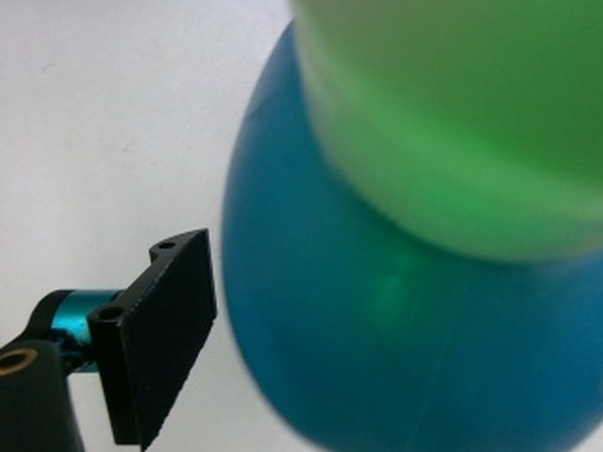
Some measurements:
Depth of the point at [81, 32] from the viewer in centimeters? Roughly is fine. Format: JSON -> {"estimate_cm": 27}
Which one is more distant from the lens: the point at [110, 142] or the point at [166, 321]? Format: JSON -> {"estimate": "point at [110, 142]"}
how far the point at [81, 32] from the point at [27, 185]
Report lengths in centimeters. Roughly is fine. Format: JSON -> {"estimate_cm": 11}
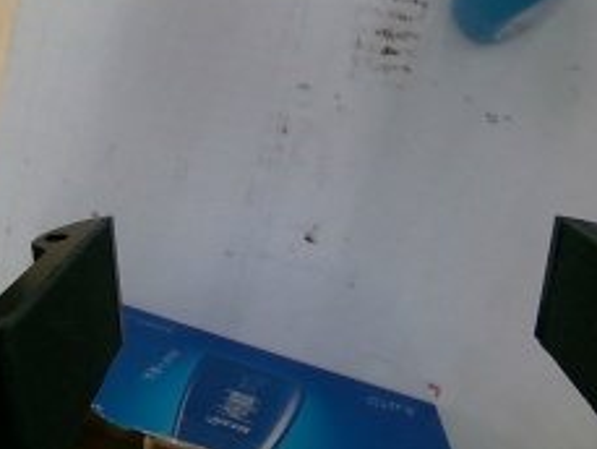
Depth of the point at [212, 181] from the viewer in centimeters? Roughly is fine. Format: JSON -> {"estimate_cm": 40}
Which one is more distant from the lens: the point at [123, 246] or the box located at [277, 426]? Format: JSON -> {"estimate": "point at [123, 246]"}
how far the point at [123, 246] from the box located at [277, 426]
Report lengths in centimeters. Roughly is fine. Format: JSON -> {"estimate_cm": 19}
